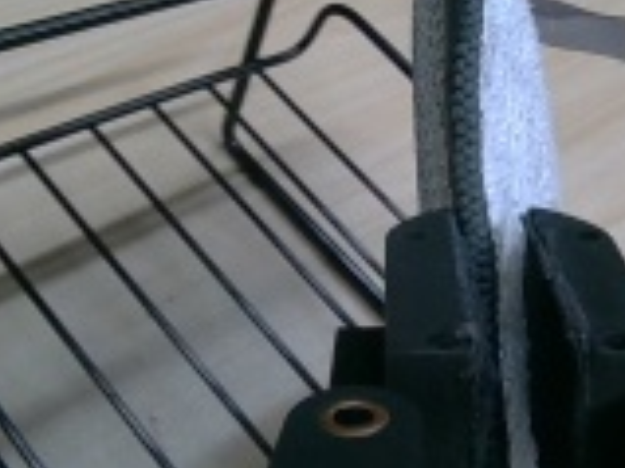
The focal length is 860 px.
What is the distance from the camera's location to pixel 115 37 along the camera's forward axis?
27.9 centimetres

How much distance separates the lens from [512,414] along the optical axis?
92 mm

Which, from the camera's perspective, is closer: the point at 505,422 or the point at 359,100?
the point at 505,422

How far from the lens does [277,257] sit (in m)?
0.245

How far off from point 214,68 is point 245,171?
0.140ft

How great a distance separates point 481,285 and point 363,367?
2.0cm

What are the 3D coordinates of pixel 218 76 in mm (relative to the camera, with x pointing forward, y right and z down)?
(229, -24, -41)

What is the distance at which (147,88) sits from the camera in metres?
0.269

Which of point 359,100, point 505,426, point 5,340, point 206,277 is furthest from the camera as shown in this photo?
point 359,100

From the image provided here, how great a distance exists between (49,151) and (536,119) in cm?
15.2

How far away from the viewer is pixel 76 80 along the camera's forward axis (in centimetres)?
26.3

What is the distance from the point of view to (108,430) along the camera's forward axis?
201mm

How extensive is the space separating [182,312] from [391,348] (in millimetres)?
151

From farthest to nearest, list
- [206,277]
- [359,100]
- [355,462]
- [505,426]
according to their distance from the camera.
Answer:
[359,100] > [206,277] > [505,426] > [355,462]

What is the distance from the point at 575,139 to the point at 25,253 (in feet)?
0.659

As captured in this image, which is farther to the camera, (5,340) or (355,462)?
(5,340)

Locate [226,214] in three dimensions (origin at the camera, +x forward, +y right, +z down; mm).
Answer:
(249, -24, -6)

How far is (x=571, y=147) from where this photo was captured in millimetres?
314

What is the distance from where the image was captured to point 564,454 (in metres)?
0.080

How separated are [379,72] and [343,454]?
0.252m

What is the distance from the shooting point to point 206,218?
24.6cm

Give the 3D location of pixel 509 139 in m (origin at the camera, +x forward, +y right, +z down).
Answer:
(0.123, 0.029, -0.014)

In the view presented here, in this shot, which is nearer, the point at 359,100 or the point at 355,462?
the point at 355,462
